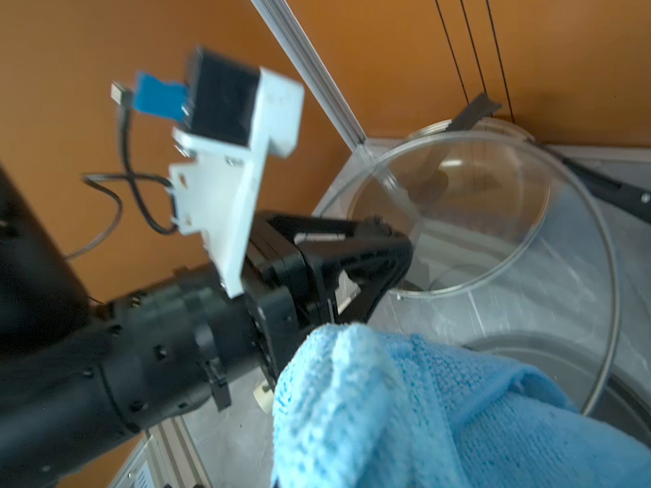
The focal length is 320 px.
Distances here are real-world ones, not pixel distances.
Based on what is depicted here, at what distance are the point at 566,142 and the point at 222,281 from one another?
0.609m

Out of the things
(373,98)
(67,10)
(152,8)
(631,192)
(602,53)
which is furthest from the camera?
(373,98)

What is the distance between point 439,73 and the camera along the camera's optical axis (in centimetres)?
55.6

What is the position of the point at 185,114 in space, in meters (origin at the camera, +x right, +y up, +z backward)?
(-0.053, 0.046, -0.122)

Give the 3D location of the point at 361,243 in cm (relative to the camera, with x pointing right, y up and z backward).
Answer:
(2.0, 0.1, -17.3)

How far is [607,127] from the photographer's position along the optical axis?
1.493ft

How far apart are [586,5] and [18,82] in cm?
77.0

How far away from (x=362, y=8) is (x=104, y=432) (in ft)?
2.076

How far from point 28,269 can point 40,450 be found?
6.6 cm

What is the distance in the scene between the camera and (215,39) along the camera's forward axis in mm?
612

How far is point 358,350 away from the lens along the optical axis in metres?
0.077

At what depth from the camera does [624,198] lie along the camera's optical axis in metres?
0.328

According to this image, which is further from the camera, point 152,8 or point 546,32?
point 152,8

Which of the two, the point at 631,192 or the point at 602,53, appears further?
the point at 602,53

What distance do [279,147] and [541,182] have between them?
1.307 feet

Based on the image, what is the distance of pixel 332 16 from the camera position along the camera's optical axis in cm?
59.8

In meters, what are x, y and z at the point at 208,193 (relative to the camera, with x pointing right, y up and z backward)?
(-0.050, 0.021, -0.140)

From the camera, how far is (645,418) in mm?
303

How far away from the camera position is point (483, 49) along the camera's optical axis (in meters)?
0.473

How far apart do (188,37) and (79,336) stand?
62.7 cm

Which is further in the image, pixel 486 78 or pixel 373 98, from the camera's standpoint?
pixel 373 98

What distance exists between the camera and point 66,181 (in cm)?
53.5

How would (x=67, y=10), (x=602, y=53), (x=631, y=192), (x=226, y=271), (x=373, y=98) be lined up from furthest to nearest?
1. (x=373, y=98)
2. (x=67, y=10)
3. (x=602, y=53)
4. (x=631, y=192)
5. (x=226, y=271)
